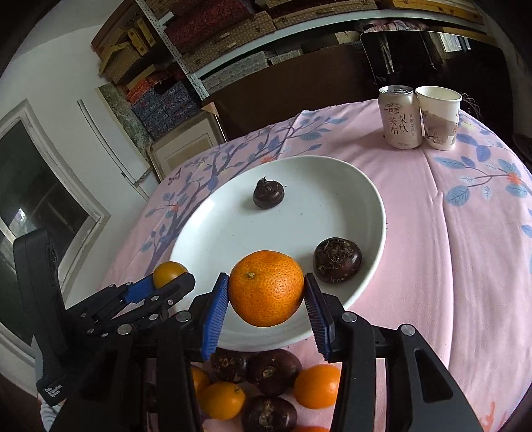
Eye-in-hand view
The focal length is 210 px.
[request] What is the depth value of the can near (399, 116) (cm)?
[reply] approximately 20.7cm
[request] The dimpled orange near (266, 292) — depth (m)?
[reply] approximately 0.099m
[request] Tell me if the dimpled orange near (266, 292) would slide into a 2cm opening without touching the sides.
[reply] no
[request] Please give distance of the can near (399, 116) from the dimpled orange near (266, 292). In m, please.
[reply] approximately 0.279m
